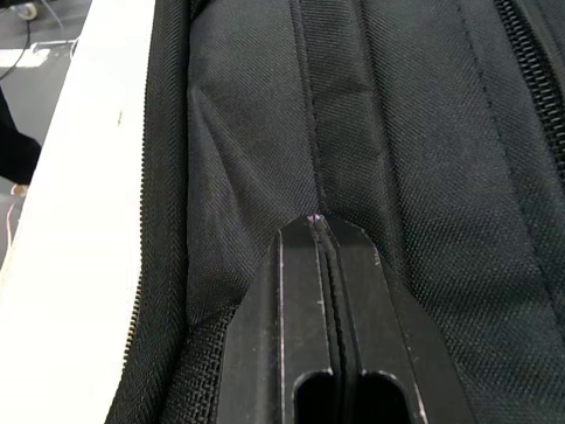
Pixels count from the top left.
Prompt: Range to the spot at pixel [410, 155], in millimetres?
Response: 101 mm

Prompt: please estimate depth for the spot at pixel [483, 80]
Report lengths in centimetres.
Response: 10.5 cm

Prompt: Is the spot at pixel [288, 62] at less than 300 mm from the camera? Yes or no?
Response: yes

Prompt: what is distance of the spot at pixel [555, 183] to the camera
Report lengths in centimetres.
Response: 9.1 cm

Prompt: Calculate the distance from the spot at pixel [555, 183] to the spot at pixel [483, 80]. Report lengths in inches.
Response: 1.2 in

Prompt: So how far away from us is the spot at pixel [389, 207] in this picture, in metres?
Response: 0.096 m

